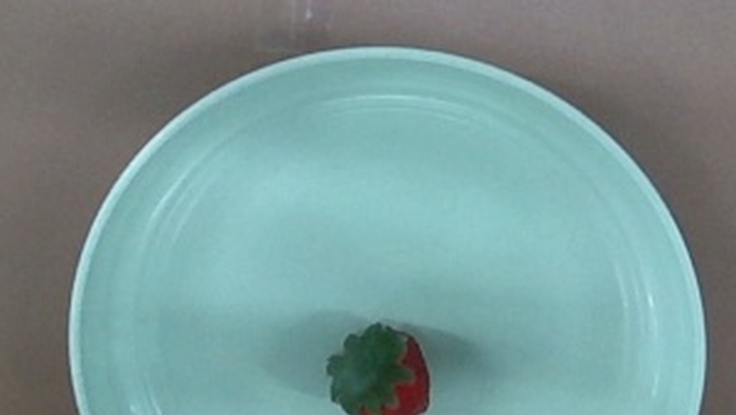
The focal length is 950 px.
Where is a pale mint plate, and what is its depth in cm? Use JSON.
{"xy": [415, 192], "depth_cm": 30.1}
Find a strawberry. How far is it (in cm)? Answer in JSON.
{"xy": [379, 376], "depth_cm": 29.2}
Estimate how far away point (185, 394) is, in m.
0.312
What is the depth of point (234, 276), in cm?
30.7
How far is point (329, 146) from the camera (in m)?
0.296
